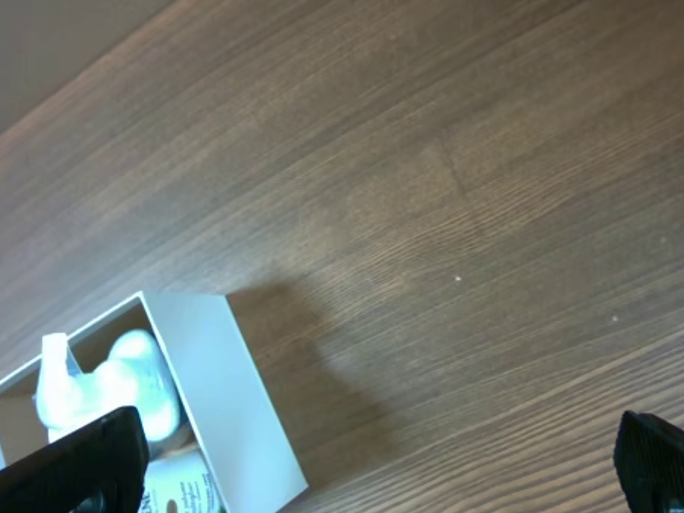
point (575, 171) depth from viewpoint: 36.3 centimetres
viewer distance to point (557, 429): 34.8 centimetres
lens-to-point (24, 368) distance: 40.4 centimetres
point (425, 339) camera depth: 39.2 centimetres
